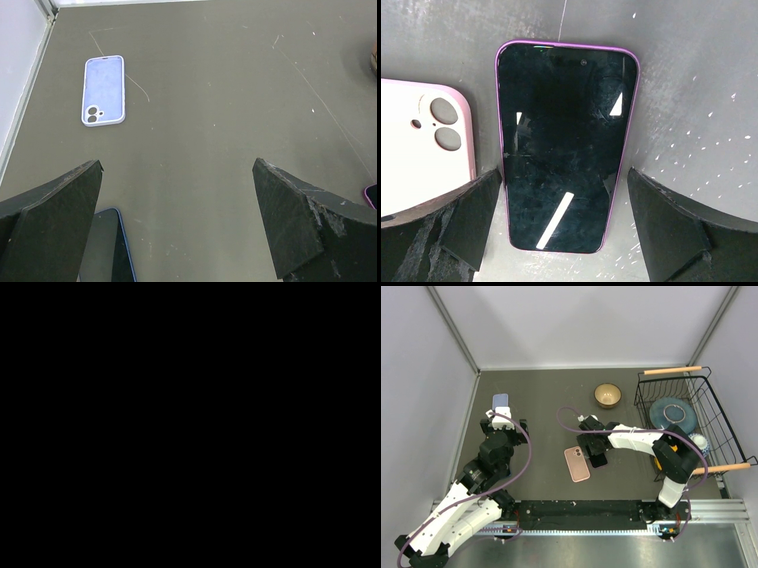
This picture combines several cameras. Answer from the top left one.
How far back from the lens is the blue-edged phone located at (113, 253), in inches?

Roughly 14.0 inches

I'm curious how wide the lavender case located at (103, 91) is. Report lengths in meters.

Roughly 0.081 meters

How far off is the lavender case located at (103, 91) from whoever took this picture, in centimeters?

Roughly 49.3 centimeters

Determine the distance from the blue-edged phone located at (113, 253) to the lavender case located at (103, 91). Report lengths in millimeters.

Roughly 282 millimeters

